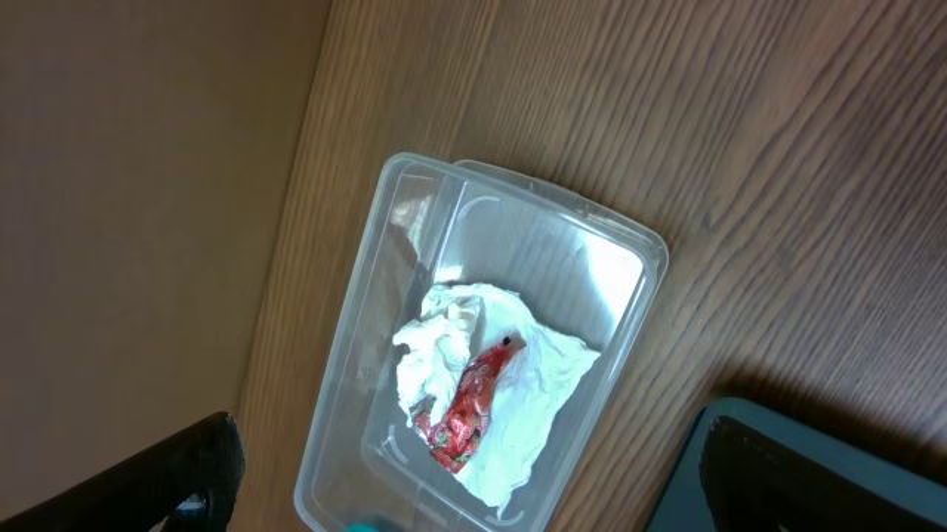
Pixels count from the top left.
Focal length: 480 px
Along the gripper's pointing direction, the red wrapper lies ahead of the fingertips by 23.9 cm.
